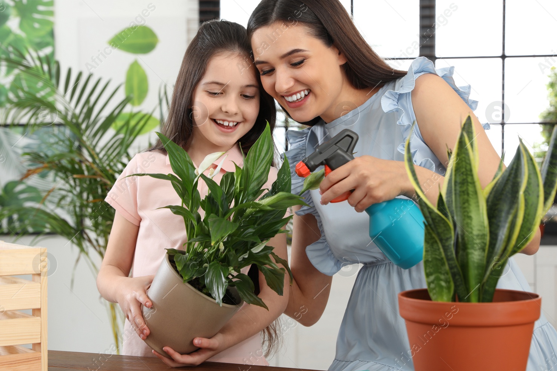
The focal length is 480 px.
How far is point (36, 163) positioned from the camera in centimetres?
248

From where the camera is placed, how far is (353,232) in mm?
921

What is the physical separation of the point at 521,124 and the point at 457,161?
230 cm

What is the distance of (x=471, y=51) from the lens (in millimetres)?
2479

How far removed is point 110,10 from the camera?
2460 millimetres

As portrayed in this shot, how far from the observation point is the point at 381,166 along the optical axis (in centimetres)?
65

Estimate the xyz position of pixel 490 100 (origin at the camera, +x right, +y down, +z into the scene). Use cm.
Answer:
(107, -42, 243)

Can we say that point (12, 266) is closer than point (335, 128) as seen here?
Yes

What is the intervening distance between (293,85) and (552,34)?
2144mm

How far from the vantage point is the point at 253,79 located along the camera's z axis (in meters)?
0.98

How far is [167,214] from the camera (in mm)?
973

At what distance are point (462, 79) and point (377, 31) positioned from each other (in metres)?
0.50

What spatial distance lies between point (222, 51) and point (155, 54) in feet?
5.30

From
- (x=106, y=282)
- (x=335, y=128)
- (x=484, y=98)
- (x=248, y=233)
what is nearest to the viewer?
(x=248, y=233)

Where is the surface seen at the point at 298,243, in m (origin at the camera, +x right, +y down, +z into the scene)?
(0.04, 0.13, 1.08)

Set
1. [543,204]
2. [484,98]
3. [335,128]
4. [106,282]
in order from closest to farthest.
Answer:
[543,204] → [106,282] → [335,128] → [484,98]

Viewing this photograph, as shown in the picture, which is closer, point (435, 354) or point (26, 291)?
point (435, 354)

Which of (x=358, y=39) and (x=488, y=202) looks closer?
(x=488, y=202)

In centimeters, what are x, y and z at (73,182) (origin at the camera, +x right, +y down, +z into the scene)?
(-86, -1, 199)

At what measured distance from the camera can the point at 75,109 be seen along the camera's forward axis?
1.91 metres

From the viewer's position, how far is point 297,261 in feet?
3.52

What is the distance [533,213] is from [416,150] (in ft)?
1.42

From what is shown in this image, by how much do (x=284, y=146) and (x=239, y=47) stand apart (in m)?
1.46
